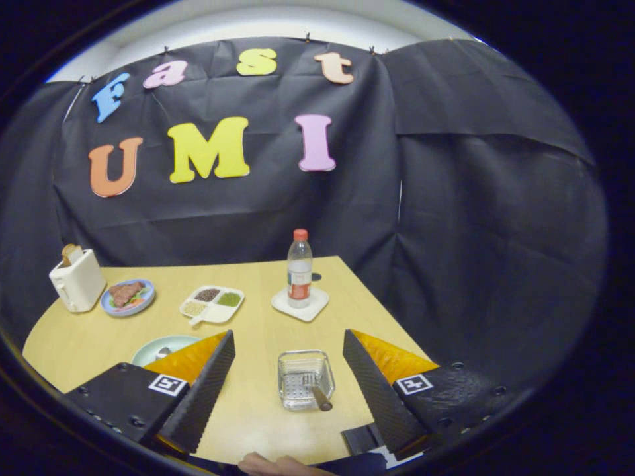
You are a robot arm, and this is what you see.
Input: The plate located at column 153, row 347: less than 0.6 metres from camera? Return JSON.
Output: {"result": true}
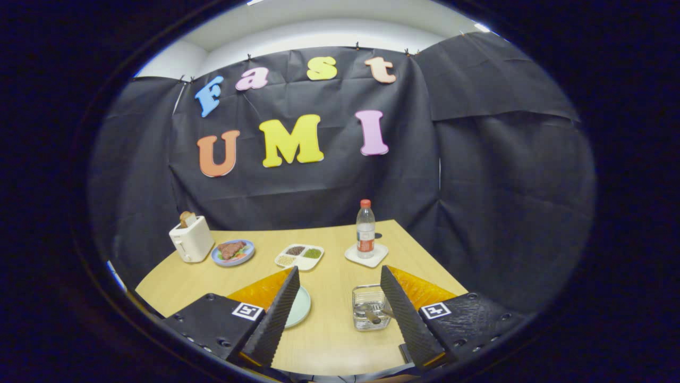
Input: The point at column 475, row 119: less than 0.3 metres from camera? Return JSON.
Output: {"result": false}
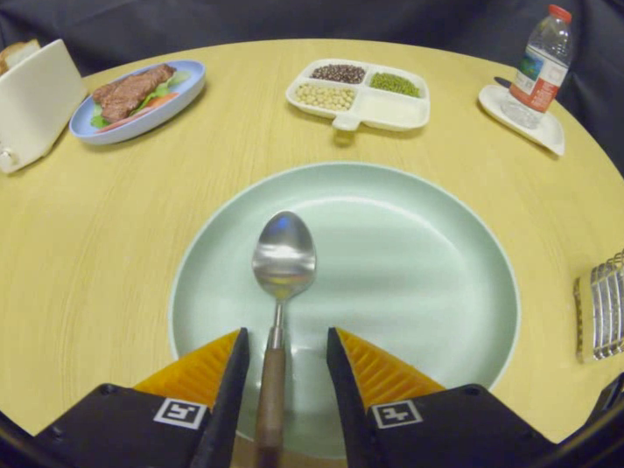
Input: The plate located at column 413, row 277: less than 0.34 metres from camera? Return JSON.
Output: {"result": true}
